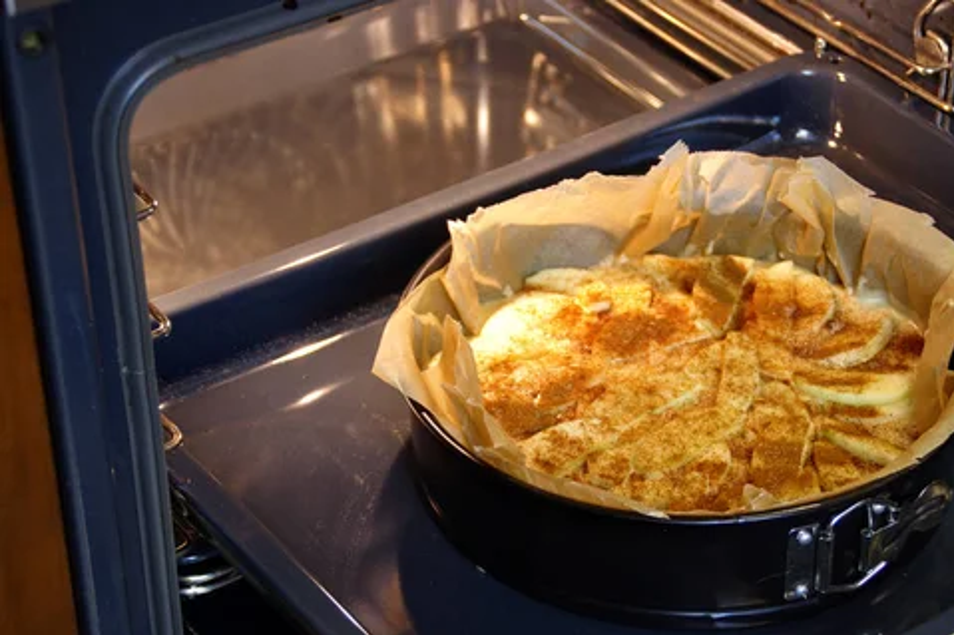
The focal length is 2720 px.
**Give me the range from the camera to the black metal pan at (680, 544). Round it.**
1.2 m

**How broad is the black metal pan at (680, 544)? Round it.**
0.2 m

